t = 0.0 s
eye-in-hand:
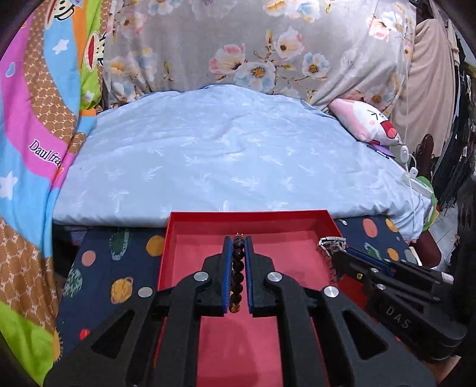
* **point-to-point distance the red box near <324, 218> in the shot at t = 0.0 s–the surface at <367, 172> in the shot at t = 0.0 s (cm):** 33.7
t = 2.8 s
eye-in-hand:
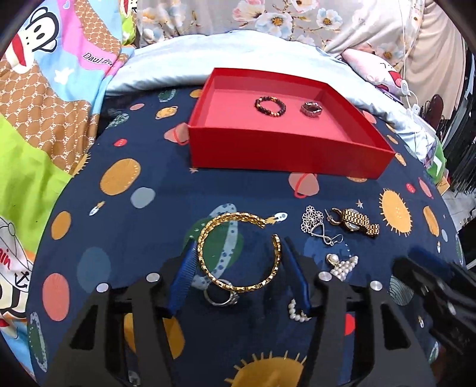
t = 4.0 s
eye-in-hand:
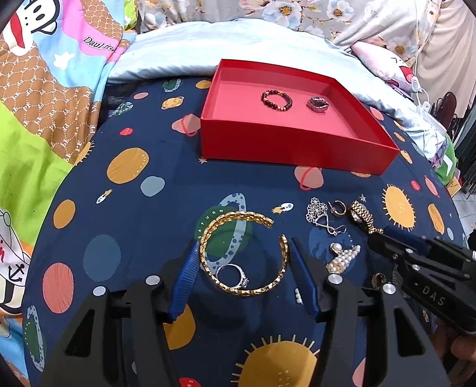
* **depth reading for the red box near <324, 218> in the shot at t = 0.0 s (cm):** 27.4
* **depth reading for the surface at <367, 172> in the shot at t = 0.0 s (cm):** 46.0
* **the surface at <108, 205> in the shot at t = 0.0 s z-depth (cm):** 24.1
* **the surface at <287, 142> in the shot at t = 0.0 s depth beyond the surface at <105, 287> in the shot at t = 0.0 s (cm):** 33.2
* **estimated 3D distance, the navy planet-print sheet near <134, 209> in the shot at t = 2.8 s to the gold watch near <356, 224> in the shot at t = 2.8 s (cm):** 21.0
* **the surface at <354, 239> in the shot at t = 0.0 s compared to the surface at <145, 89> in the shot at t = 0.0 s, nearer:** surface at <354, 239> in the shot at t = 0.0 s
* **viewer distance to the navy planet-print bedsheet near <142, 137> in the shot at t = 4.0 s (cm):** 22.0
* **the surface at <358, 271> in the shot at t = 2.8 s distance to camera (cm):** 12.7
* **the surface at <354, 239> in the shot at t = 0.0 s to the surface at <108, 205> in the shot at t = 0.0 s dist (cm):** 43.4
